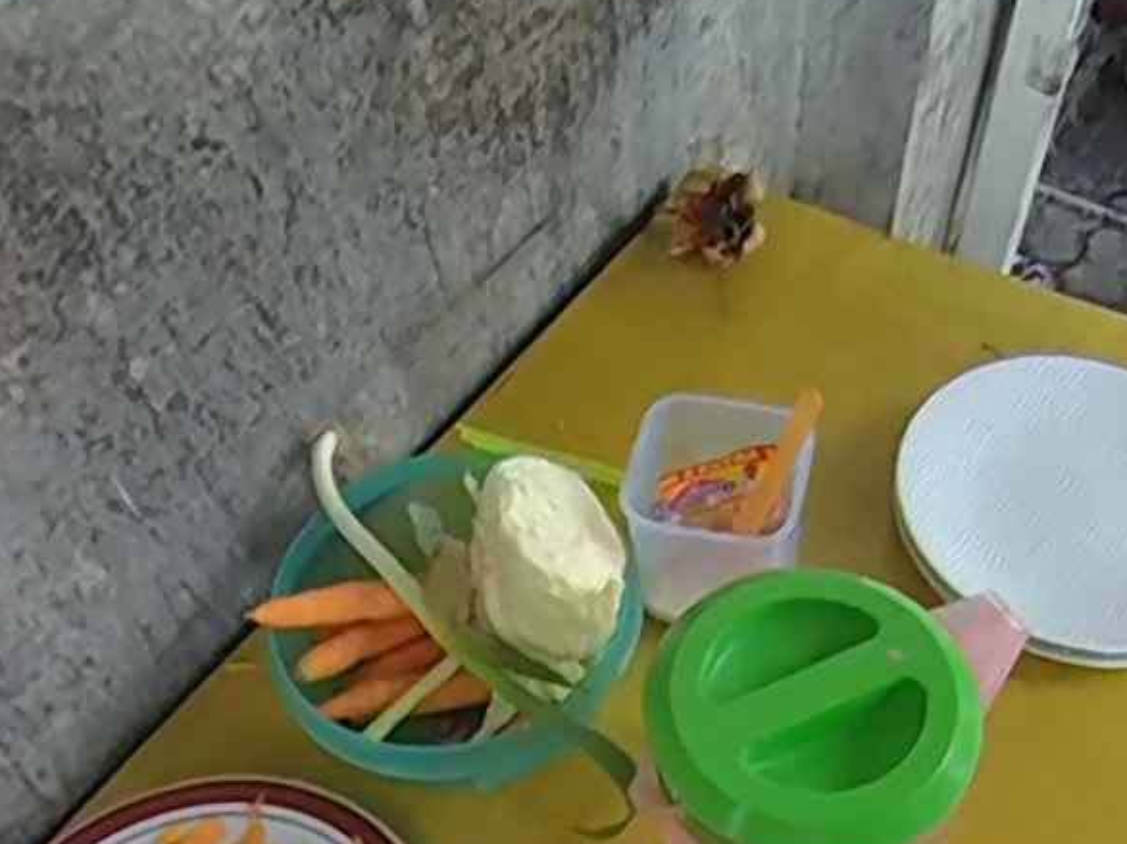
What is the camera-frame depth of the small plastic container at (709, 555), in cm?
70.5
